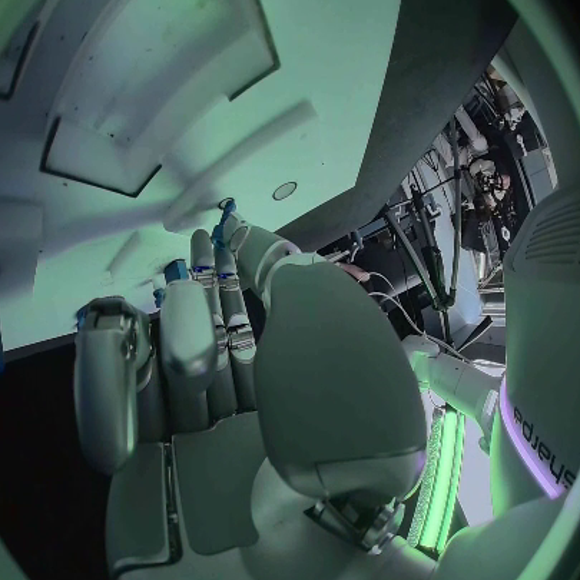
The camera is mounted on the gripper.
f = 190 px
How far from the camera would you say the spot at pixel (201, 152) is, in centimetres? 8.1 centimetres
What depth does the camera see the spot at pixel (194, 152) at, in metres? 0.079 metres
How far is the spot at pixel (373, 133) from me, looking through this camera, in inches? 5.7 inches
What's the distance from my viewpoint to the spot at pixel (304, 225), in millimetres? 317 millimetres
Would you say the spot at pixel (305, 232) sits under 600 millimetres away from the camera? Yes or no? Yes
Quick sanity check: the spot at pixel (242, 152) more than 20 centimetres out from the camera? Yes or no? No
